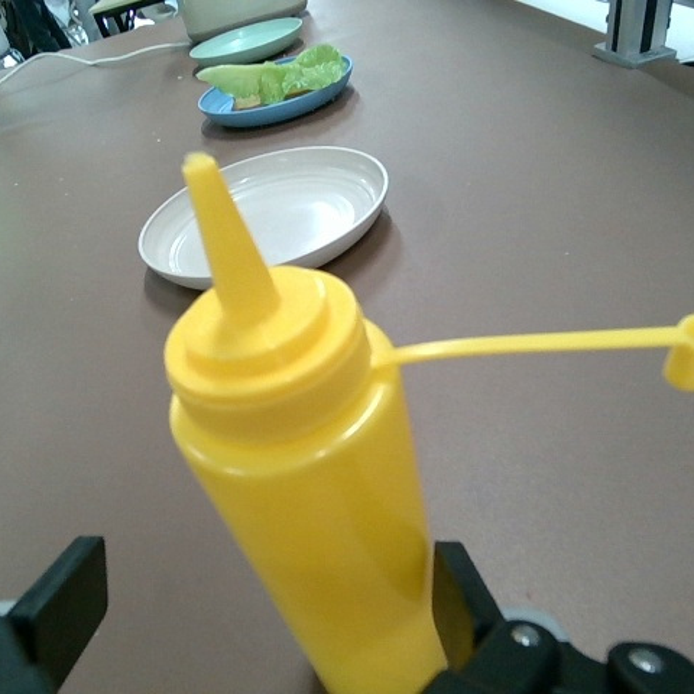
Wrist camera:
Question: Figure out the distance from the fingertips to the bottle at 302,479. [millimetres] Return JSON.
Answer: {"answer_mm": 78}

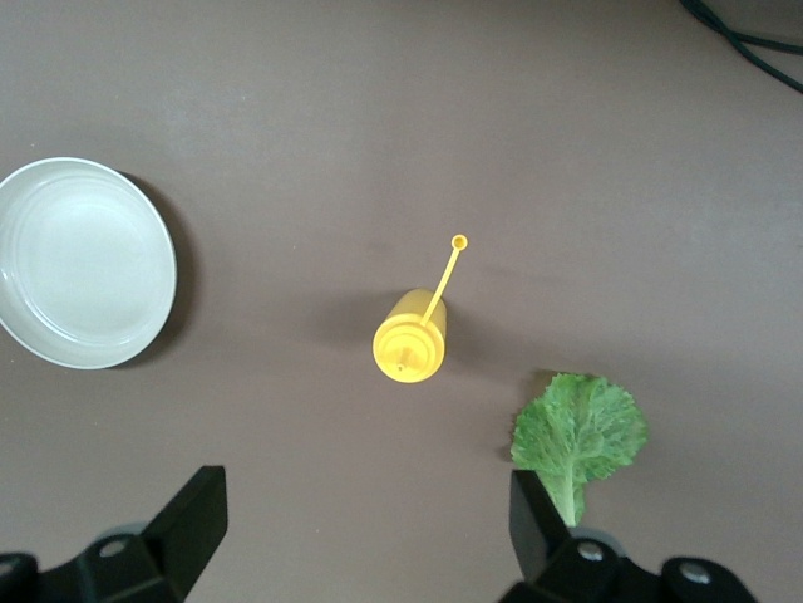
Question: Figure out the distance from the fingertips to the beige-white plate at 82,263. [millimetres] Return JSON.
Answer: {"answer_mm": 447}

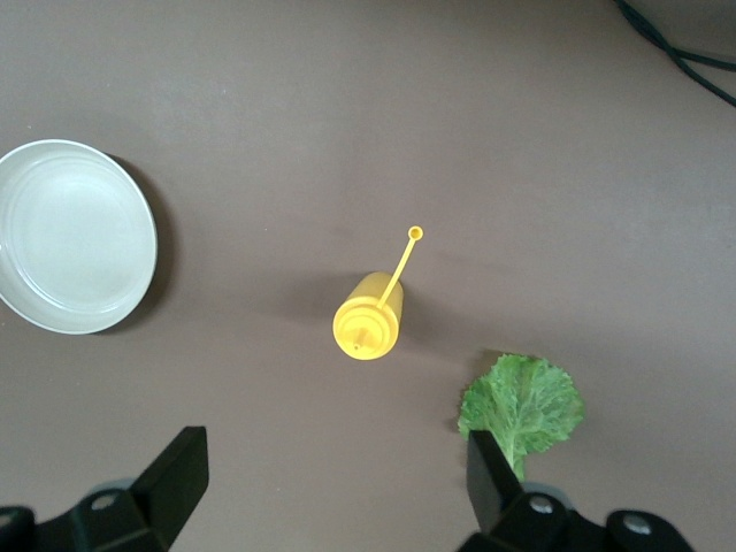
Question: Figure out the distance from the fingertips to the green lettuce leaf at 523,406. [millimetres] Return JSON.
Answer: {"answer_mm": 330}

